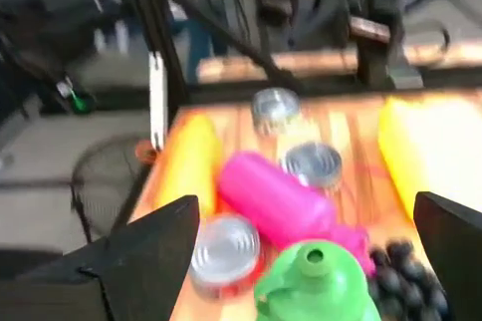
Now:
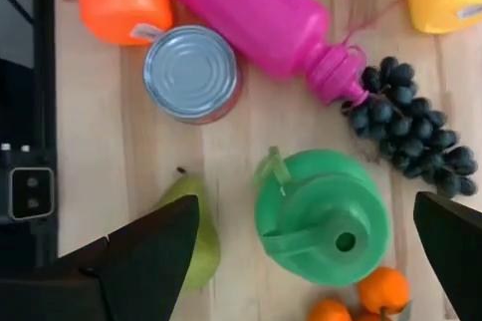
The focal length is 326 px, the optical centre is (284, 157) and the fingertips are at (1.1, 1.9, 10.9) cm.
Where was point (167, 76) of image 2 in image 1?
[203, 254]
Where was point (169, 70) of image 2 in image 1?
[206, 248]
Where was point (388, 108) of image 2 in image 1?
[395, 275]
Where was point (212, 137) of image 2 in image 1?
[231, 312]
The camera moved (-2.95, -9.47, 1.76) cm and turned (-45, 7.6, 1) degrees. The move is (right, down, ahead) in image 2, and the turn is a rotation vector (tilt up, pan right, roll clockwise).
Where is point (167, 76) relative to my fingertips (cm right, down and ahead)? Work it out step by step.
In image 1: (203, 254)
Lens distortion: small
Corrected for the turn = (203, 254) rotated by (45, -7.6, -1) degrees = (143, -20)
Disparity in y = -20 - 76 = -96 px
Pixels from centre = -20 - 157 = -177 px
Depth = (focal length * move down - pixels from centre * move ahead) / disparity = (326 * (-9.47) - (-177) * 1.76) / (-96) = (-3087.22 - (-311.52)) / (-96) = -2775.7 / (-96) = 28.9 cm
Right of the camera = (x - centre x) * depth / focal length = (167 - 284) * 28.9 / 326 = -10.4 cm
Down from the camera = (y - centre y) * depth / focal length = (76 - 157) * 28.9 / 326 = -7.2 cm
Offset = (right, down, depth) - fingertips = (-10.4, -7.2, 28.9) - (1.1, 1.9, 10.9) = (-11.5, -9.1, 18.0) cm
Between the fingers? no
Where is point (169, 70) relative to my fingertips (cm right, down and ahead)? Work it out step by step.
In image 1: (206, 248)
Lens distortion: small
Corrected for the turn = (206, 248) rotated by (45, -7.6, -1) degrees = (144, -27)
Disparity in y = -27 - 70 = -97 px
Pixels from centre = -27 - 157 = -184 px
Depth = (focal length * move down - pixels from centre * move ahead) / disparity = (326 * (-9.47) - (-184) * 1.76) / (-97) = (-3087.22 - (-323.84)) / (-97) = -2763.38 / (-97) = 28.5 cm
Right of the camera = (x - centre x) * depth / focal length = (169 - 284) * 28.5 / 326 = -10.1 cm
Down from the camera = (y - centre y) * depth / focal length = (70 - 157) * 28.5 / 326 = -7.6 cm
Offset = (right, down, depth) - fingertips = (-10.1, -7.6, 28.5) - (1.1, 1.9, 10.9) = (-11.2, -9.5, 17.6) cm
Between the fingers? no
